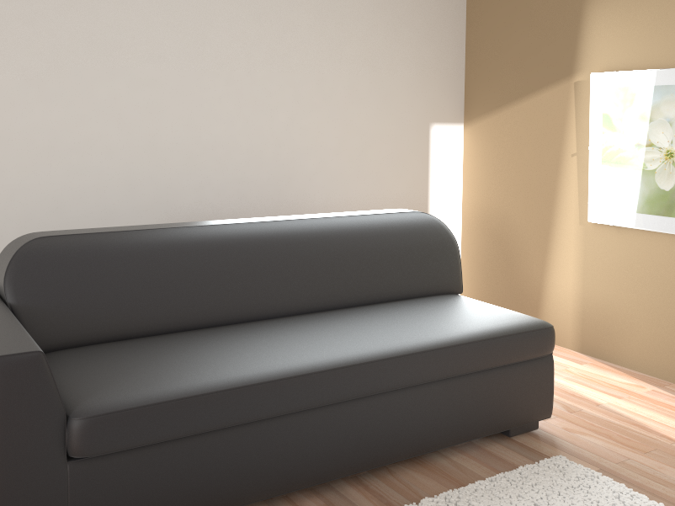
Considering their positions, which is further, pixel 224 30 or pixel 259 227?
pixel 224 30

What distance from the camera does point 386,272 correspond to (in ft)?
11.2

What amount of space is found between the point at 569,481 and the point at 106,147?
2.51 metres

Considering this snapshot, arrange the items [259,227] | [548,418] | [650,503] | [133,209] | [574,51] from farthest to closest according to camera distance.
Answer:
[574,51], [133,209], [548,418], [259,227], [650,503]

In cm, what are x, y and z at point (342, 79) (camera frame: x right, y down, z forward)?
(3, -103, 433)

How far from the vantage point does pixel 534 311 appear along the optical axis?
15.0ft

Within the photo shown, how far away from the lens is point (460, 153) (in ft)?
16.2

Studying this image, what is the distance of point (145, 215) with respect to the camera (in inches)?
149

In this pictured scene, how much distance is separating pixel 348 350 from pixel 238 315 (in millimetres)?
523

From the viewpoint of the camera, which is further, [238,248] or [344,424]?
[238,248]

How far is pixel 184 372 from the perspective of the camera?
94.7 inches

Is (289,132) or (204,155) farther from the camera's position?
(289,132)

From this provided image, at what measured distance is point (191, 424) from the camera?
89.8 inches

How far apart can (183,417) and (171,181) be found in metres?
1.84

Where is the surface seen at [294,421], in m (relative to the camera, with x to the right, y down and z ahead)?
(-0.14, 0.55, 2.53)

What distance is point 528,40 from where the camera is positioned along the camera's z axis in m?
4.38

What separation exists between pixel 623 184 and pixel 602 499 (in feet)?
6.12

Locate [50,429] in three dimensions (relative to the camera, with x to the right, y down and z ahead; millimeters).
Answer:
(-786, 481, 2074)

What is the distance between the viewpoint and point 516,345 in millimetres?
3024

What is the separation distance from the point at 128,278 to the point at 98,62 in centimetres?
133

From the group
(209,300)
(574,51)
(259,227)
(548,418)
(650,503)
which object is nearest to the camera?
(650,503)

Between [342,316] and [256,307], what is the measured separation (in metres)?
0.36

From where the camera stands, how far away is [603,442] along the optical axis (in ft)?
10.4
